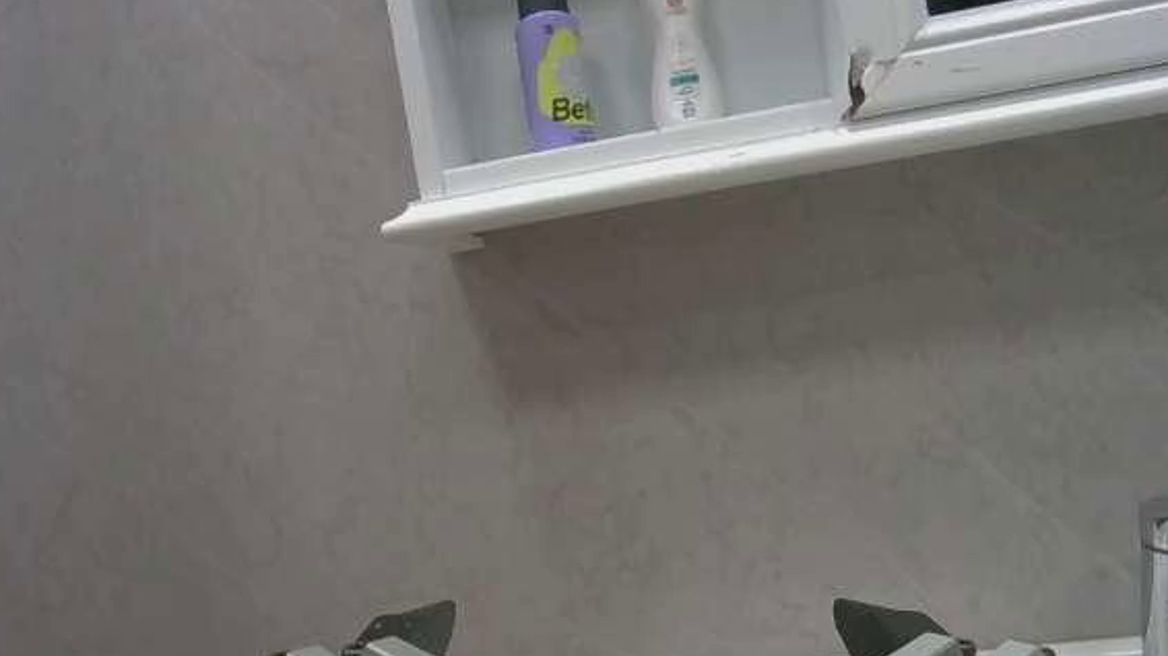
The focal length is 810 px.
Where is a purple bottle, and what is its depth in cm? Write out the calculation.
Location: (562, 114)
Opposite edges: (521, 64), (580, 53)
Apparent size = √((580 - 521)² + (64 - 53)²) = 60 px
Actual size ≈ 4.0 cm
Depth = focal length × actual size / apparent size = 810 × 4.0 / 60 = 54.0 cm
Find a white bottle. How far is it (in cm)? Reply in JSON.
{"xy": [686, 87], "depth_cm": 53.9}
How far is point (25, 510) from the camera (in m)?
0.724
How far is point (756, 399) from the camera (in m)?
0.618
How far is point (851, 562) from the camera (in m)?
0.626
